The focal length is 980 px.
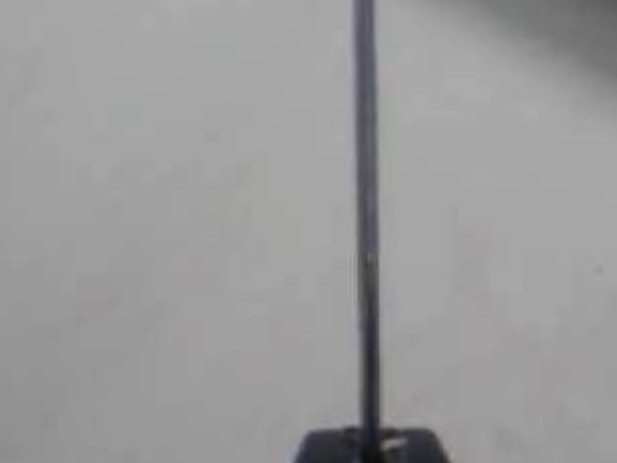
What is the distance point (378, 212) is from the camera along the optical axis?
0.20 metres

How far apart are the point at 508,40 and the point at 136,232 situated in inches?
3.66

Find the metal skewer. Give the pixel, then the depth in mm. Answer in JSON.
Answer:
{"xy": [364, 108], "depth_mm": 210}

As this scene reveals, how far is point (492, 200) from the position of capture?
0.19 metres

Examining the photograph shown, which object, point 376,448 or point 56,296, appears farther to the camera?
point 56,296

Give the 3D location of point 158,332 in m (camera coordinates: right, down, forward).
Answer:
(-0.032, 0.022, 0.214)

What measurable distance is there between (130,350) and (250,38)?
0.08m

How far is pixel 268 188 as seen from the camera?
0.709ft

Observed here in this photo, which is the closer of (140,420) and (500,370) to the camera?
(500,370)

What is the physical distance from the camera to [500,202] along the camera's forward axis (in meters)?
0.19

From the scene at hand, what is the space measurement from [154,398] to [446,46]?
3.82 inches

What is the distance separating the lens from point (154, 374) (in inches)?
8.30

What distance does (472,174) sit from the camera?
19.7 centimetres

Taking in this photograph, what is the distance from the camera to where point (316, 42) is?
0.23 meters

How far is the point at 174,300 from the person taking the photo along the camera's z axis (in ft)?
0.71

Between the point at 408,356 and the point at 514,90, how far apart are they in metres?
0.06

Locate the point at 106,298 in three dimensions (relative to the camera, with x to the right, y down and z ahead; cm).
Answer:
(-4.5, 1.5, 22.3)

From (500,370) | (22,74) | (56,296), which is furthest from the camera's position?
(22,74)
